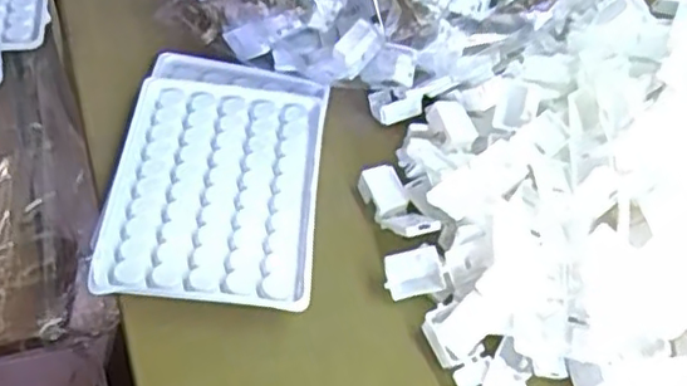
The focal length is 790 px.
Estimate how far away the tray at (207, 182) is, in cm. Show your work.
Endpoints: (219, 60), (196, 301)
Physical size ≈ 11.6 cm
Apparent size = √((219 − 196)² + (301 − 60)²) = 242 px
Depth = focal length × physical size / apparent size = 790 × 11.6 / 242 = 37.9 cm
